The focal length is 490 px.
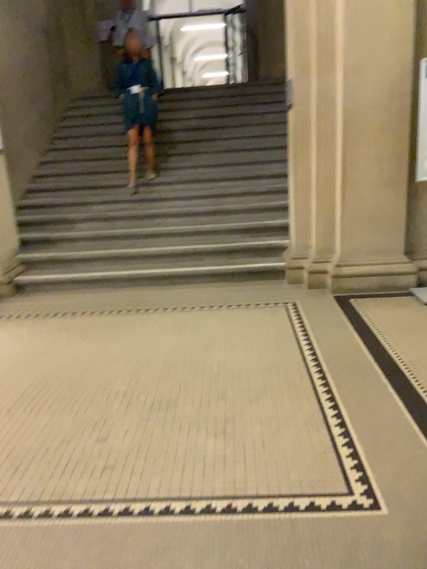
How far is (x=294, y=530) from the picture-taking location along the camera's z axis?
5.82 ft

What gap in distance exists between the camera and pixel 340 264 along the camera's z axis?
430 centimetres

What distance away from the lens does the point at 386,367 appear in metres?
2.92

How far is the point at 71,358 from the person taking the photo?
3.36 metres

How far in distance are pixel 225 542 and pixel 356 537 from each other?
46 cm

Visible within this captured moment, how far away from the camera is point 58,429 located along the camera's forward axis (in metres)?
2.48

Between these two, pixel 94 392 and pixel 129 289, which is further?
pixel 129 289

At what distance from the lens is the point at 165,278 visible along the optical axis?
196 inches

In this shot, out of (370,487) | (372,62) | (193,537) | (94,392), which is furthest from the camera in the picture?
(372,62)

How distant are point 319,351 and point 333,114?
6.81ft

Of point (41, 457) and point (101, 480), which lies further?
point (41, 457)

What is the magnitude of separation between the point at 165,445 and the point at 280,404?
653 mm

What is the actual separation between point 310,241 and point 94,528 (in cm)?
322

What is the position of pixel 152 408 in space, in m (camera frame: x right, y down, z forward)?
(-0.33, 0.66, 2.63)

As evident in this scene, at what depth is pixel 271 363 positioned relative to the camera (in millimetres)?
3072

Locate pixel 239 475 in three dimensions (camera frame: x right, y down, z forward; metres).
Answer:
(0.11, 0.80, 2.07)

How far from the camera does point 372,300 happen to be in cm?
400

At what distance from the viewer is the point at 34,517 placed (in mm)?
1938

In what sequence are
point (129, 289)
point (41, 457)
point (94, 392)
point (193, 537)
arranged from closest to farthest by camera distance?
point (193, 537) < point (41, 457) < point (94, 392) < point (129, 289)

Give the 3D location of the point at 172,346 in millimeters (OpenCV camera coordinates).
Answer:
(-284, 435, 3430)

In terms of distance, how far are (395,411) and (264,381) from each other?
28.6 inches

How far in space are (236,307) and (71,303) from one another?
1511mm

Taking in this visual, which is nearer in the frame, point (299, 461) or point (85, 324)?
point (299, 461)
